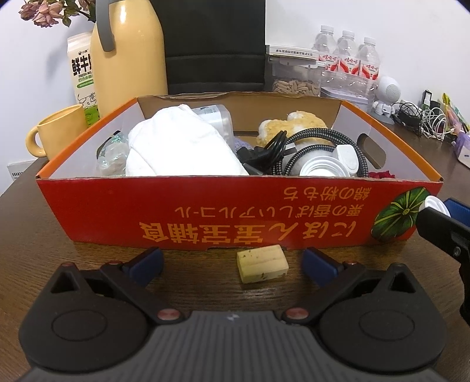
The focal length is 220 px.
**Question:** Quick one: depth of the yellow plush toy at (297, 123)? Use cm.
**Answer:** Around 21.5 centimetres.

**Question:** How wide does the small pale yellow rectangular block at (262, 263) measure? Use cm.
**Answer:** It's about 2.4 centimetres across.

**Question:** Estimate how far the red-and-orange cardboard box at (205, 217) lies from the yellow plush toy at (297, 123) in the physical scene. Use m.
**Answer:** It's about 0.147 metres.

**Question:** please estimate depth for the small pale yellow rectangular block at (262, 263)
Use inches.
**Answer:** It's 5.5 inches away.

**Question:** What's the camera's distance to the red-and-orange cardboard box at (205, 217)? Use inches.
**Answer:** Looks like 5.2 inches.

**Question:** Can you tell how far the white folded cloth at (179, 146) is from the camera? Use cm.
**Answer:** It's about 15.3 centimetres away.

